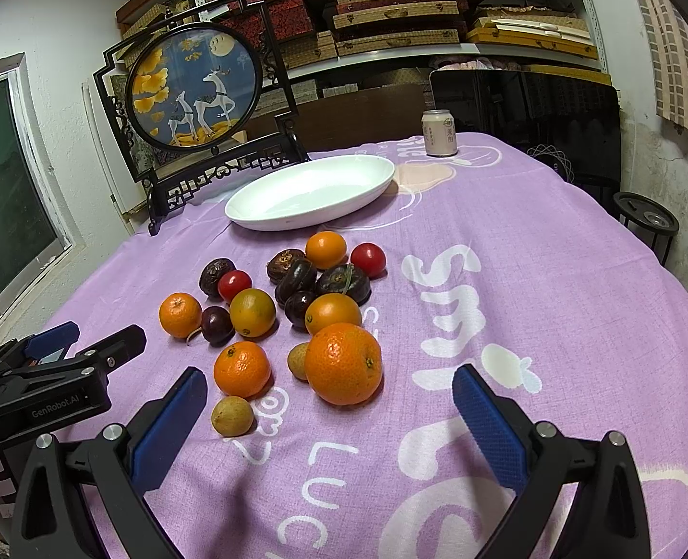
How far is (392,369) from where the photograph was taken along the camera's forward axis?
0.173 meters

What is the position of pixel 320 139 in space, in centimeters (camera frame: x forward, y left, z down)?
(122.0, 10.1, -63.0)

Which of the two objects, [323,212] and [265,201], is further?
[265,201]

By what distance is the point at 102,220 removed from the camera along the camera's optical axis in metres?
1.102

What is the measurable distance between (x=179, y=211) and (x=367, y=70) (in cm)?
103.7

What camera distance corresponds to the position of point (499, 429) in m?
0.070

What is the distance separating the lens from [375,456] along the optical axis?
0.421 ft

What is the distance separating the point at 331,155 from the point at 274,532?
71.9 cm

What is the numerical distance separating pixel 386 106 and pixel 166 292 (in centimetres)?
115.9

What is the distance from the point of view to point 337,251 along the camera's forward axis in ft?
0.880

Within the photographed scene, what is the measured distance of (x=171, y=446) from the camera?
2.80 inches

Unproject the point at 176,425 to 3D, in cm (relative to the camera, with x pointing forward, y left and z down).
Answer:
(7.7, 5.5, 4.8)

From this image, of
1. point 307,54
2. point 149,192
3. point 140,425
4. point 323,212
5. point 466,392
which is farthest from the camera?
point 307,54

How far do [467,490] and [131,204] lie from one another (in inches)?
69.40

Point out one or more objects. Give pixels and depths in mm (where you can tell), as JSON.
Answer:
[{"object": "small tan fruit", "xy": [298, 361]}, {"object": "biggest orange", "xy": [344, 363], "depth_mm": 141}, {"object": "white oval dish", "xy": [311, 194], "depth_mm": 454}]

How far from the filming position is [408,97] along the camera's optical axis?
1.055 metres

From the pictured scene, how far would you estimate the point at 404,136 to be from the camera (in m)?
1.151

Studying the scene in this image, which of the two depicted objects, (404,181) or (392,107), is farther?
(392,107)
